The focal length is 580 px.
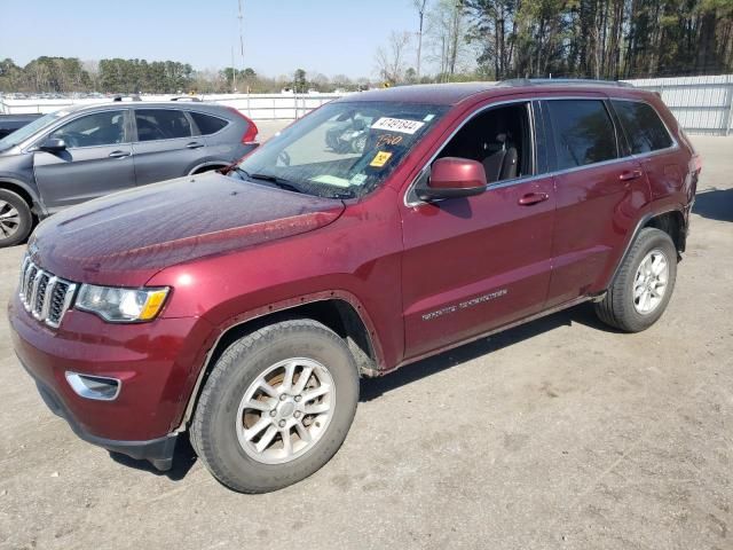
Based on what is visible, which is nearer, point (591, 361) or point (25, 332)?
point (25, 332)

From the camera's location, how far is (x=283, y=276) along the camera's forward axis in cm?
252

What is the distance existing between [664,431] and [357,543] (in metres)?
1.88

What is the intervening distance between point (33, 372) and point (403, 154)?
6.73ft

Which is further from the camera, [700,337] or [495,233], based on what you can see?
[700,337]

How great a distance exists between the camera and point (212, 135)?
7.97 m

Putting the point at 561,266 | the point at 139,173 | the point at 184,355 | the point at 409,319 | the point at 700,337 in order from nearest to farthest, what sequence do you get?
the point at 184,355 → the point at 409,319 → the point at 561,266 → the point at 700,337 → the point at 139,173

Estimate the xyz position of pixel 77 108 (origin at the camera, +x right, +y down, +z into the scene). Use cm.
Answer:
(-372, -214, 746)

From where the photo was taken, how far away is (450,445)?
3.11 m

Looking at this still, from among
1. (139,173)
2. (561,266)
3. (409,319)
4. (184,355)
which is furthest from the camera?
(139,173)

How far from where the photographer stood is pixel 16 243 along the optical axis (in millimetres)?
7383

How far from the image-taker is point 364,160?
318 cm

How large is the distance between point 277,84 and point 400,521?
229 feet

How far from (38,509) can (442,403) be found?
2.16 m

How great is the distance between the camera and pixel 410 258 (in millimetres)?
2951

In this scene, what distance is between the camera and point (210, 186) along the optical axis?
11.5ft

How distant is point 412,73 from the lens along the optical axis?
52406 mm

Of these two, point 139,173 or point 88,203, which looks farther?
point 139,173

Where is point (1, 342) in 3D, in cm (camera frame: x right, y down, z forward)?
(-279, 51, 444)

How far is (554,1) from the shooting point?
1705 inches

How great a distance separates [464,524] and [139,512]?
146 centimetres

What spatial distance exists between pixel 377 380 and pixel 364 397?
223 millimetres

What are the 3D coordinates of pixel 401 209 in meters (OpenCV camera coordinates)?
(0.18, -0.33, 2.93)
